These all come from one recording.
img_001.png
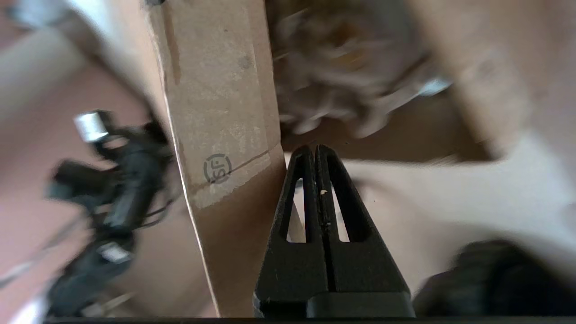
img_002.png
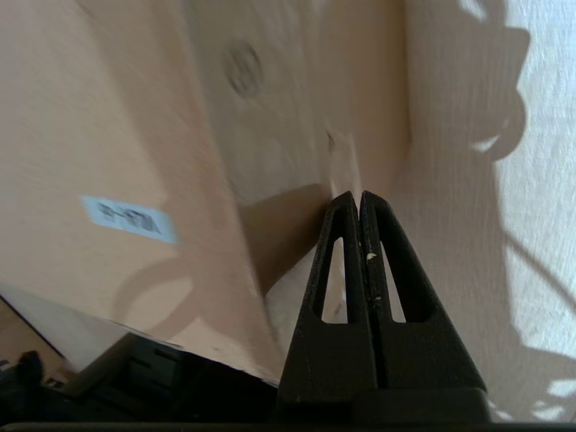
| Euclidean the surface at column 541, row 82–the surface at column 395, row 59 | 7 cm |
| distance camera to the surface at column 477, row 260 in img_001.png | 37 cm |
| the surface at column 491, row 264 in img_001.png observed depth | 35 cm |
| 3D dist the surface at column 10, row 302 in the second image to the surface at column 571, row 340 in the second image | 108 cm |
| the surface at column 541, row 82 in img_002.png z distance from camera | 17 cm |
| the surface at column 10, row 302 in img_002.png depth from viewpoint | 94 cm |
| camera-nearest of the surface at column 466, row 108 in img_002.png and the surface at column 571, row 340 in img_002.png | the surface at column 466, row 108 in img_002.png |
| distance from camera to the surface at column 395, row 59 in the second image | 19 cm |
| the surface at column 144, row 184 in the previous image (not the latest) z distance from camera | 38 cm |
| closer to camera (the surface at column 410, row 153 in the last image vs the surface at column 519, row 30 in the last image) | the surface at column 519, row 30 in the last image |
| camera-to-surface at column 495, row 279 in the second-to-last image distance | 35 cm |
